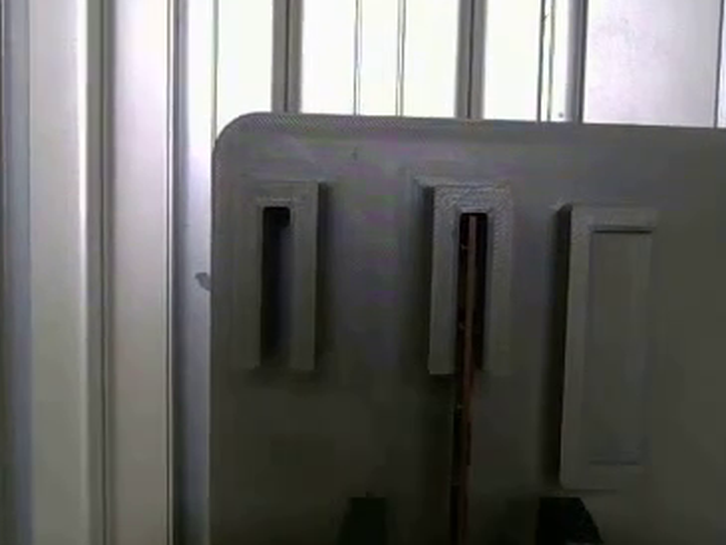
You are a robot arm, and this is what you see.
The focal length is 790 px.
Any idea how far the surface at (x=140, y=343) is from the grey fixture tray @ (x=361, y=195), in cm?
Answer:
5.9 cm
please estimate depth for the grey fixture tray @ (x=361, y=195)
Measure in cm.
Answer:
16.1 cm
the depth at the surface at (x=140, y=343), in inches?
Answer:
6.9 in
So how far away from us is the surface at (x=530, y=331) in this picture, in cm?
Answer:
16.3 cm
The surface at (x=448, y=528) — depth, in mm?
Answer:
167 mm
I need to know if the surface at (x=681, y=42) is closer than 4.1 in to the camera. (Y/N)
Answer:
N
